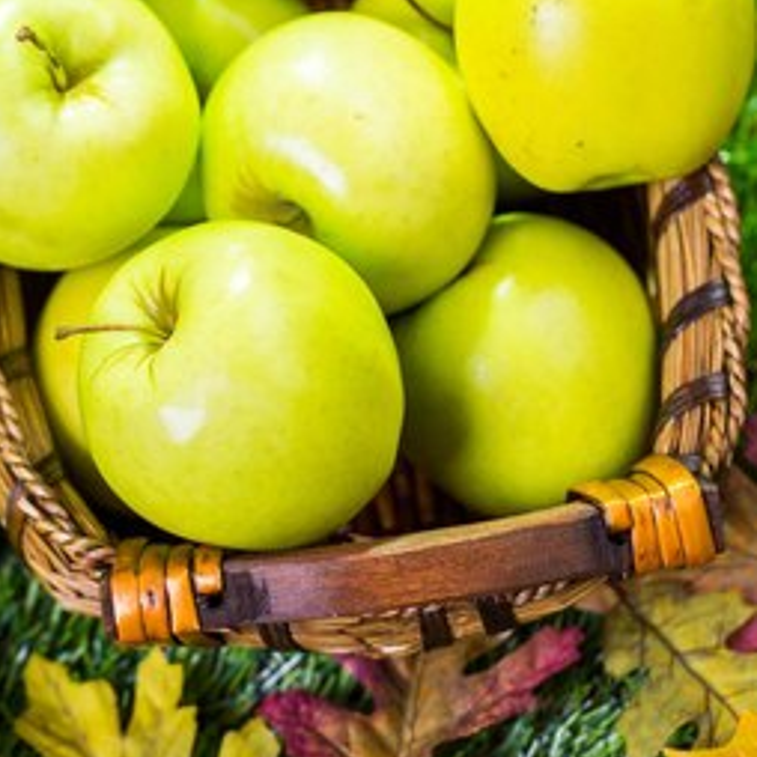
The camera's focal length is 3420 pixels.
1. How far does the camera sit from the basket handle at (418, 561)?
76.6 cm
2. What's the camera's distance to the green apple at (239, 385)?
77.3 cm
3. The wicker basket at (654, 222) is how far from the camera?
85.0 cm
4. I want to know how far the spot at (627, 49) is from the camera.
80.8 cm
